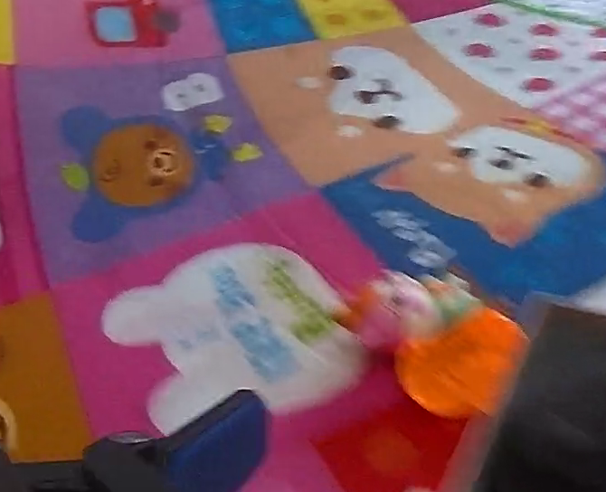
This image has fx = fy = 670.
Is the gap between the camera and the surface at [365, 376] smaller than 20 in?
yep
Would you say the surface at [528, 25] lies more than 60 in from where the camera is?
nope
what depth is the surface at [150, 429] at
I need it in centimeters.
roughly 33.4 cm
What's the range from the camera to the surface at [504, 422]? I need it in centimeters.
roughly 23.1 cm
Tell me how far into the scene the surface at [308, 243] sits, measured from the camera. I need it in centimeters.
roughly 43.4 cm
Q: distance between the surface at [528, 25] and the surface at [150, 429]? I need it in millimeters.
roughly 555 mm
